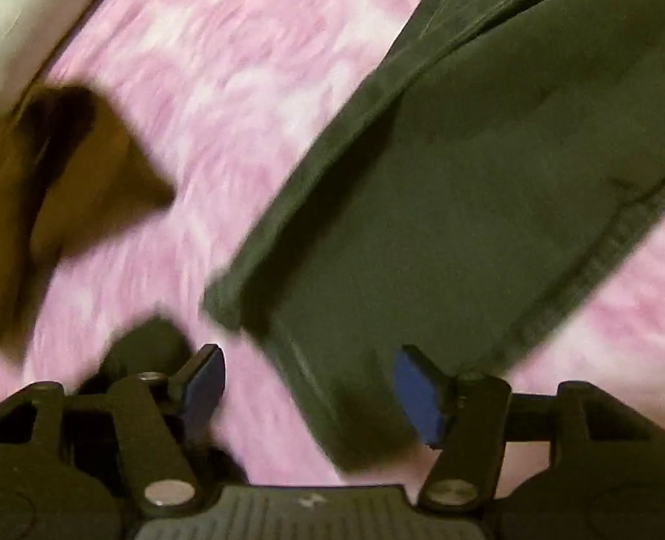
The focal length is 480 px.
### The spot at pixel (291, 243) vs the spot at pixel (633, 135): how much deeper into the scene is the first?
7.6 centimetres

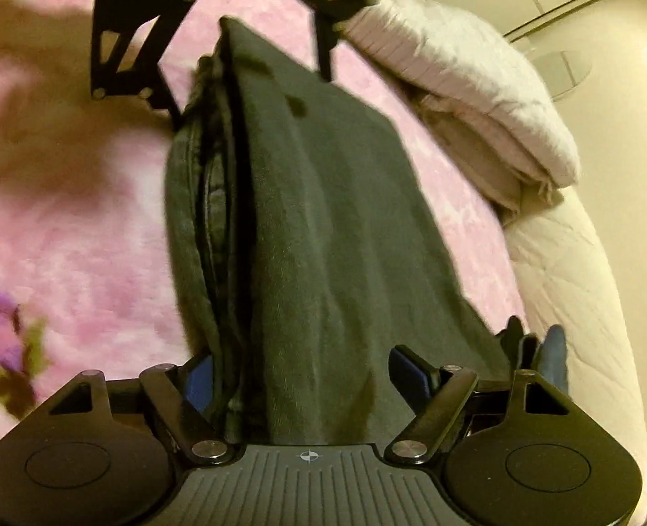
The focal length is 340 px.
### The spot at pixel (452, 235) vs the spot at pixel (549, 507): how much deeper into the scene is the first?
46.9 centimetres

